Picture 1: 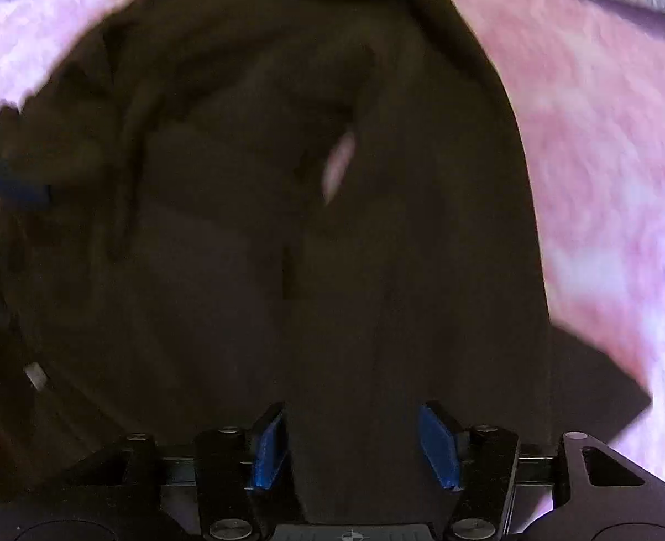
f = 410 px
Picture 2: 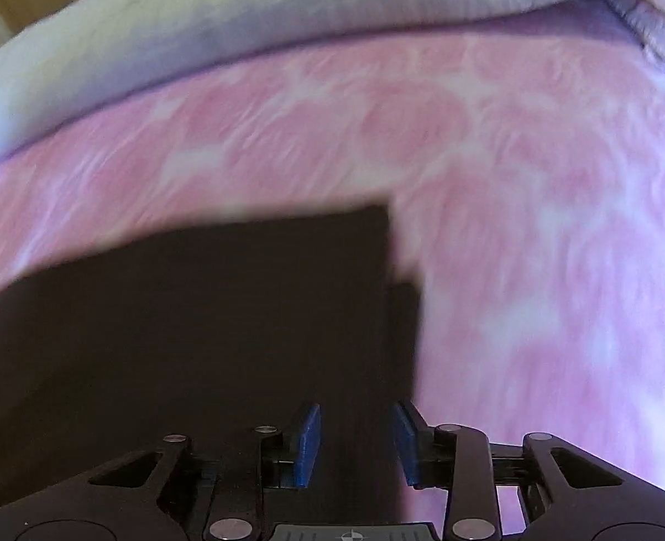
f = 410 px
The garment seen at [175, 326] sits 10.2 in from the camera.
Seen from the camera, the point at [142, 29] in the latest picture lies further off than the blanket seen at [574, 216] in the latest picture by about 7.1 in.
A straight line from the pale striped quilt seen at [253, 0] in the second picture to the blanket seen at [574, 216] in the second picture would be 16.0 in long.
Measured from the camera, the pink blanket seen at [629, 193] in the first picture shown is 8.0 in away.
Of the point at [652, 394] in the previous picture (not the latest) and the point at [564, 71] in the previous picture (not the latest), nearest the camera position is the point at [652, 394] in the previous picture (not the latest).
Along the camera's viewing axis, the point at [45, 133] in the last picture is 19.7 in out.
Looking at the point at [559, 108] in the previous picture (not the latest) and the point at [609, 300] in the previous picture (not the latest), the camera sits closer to the point at [609, 300] in the previous picture (not the latest).
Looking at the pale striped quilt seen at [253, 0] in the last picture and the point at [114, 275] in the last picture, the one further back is the pale striped quilt seen at [253, 0] in the last picture.
